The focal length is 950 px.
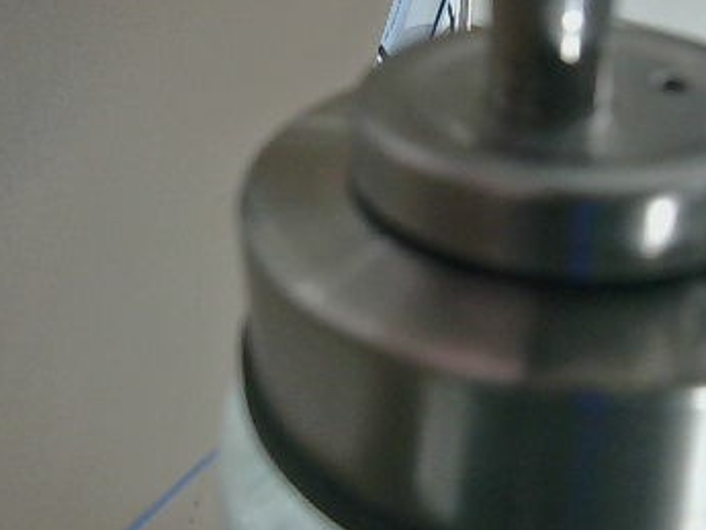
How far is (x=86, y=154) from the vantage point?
323mm

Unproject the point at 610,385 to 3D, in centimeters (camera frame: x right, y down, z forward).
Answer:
(6.1, 2.9, 22.3)

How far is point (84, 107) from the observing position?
30.9 cm

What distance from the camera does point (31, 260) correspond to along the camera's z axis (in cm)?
32.0

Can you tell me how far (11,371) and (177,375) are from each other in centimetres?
16.2

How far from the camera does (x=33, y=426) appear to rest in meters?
0.370

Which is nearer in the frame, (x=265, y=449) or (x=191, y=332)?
(x=265, y=449)

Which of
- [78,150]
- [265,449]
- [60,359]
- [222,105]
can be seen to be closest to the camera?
[265,449]

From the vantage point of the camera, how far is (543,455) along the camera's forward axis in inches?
8.91

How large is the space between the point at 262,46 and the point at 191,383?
195 millimetres

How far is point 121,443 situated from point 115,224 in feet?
0.469

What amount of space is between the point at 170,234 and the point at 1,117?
0.149m

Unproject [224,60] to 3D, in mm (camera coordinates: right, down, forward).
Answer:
(-53, -85, 391)

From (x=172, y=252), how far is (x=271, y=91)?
0.092 meters

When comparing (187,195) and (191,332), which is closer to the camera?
(187,195)

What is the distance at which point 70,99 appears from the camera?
30.0 centimetres

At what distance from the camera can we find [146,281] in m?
0.412

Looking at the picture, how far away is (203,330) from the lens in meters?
0.507

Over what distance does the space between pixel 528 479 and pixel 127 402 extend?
10.37 inches

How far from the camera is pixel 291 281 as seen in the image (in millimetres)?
258

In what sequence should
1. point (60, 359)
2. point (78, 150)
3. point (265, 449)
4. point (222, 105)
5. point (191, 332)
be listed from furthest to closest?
point (191, 332)
point (222, 105)
point (60, 359)
point (78, 150)
point (265, 449)

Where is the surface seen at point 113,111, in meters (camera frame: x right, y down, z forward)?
(-0.081, -0.053, 0.326)
